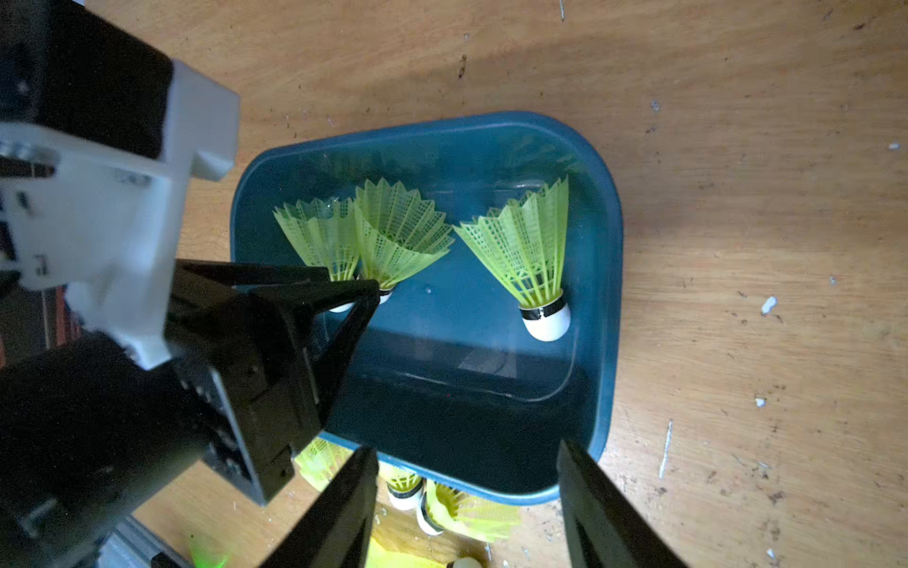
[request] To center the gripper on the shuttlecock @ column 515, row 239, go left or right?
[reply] right
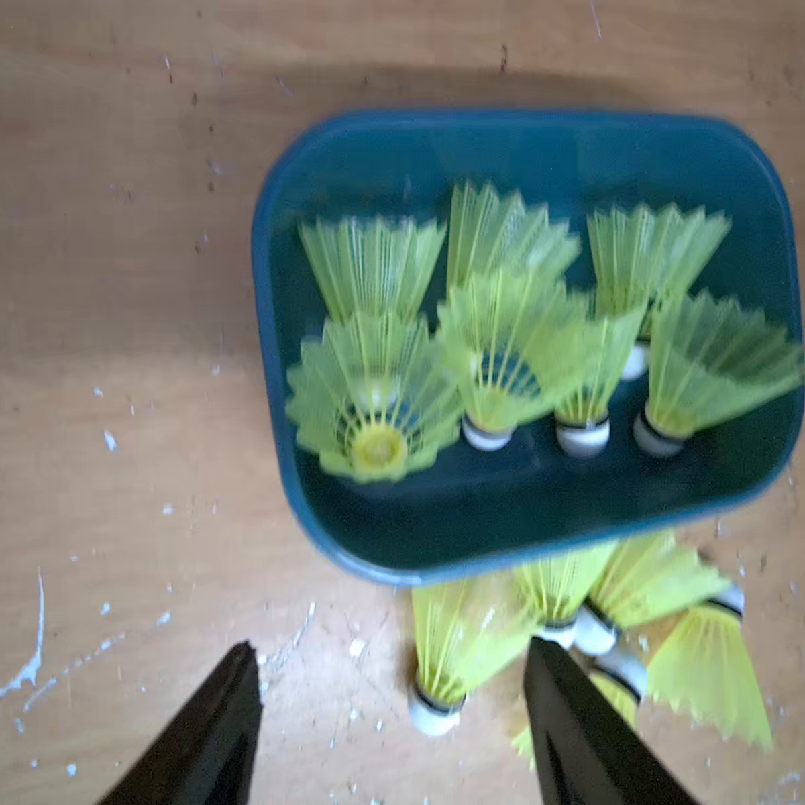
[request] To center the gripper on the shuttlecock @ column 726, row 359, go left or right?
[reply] right
